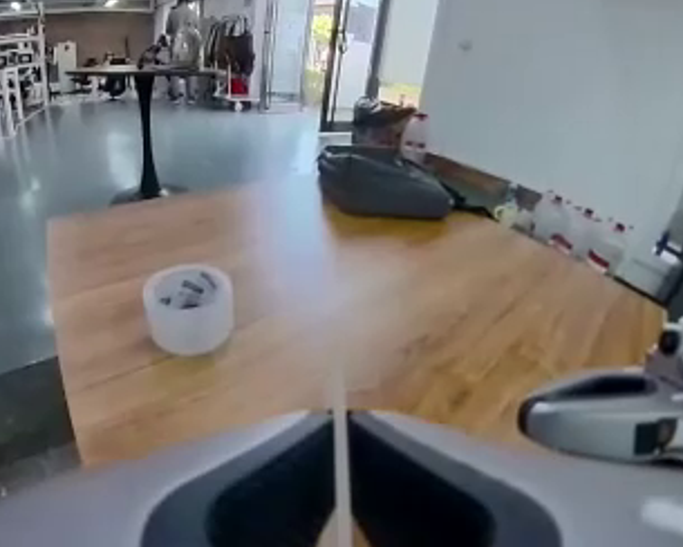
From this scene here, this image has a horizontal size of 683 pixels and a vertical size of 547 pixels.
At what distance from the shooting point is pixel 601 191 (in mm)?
2143

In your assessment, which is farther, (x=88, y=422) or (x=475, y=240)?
(x=475, y=240)

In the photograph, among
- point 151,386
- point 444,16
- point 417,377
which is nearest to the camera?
point 151,386

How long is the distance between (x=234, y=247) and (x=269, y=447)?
55.1 cm

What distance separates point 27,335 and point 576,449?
134.0cm

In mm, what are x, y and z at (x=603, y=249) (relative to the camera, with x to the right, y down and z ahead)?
(1916, -139, 2129)

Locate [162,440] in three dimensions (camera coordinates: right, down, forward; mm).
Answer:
(-172, 165, 290)

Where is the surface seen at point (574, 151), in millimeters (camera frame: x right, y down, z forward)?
(1800, -906, 2210)

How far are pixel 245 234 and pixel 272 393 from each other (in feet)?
1.21

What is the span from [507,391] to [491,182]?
9.035 ft

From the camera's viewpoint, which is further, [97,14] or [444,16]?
[97,14]

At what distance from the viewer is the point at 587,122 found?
6.807 ft

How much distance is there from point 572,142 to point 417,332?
262.0 cm

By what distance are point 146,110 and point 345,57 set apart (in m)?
2.80

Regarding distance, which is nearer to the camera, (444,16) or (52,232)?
(52,232)

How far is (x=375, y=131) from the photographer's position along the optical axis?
3.24 meters

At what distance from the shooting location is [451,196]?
929 mm

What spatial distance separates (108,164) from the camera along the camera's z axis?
2.44m

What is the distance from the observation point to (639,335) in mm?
539

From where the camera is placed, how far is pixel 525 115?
239.7 cm

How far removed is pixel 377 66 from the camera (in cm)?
363.0

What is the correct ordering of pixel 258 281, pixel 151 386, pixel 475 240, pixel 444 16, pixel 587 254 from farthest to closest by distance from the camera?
pixel 444 16 > pixel 587 254 > pixel 475 240 > pixel 258 281 > pixel 151 386

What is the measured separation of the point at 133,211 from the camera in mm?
650
